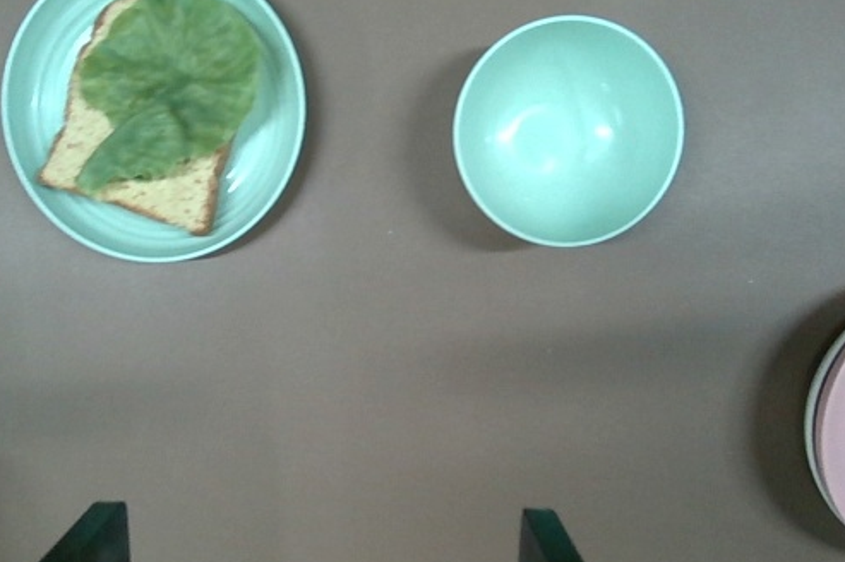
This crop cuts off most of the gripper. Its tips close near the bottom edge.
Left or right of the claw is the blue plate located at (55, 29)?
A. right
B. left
B. left
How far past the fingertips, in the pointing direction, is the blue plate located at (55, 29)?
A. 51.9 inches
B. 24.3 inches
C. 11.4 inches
C. 11.4 inches
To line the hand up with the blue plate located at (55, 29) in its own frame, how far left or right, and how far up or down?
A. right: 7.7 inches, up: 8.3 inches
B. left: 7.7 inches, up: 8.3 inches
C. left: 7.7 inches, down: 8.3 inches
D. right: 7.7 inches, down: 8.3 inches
B. left: 7.7 inches, up: 8.3 inches
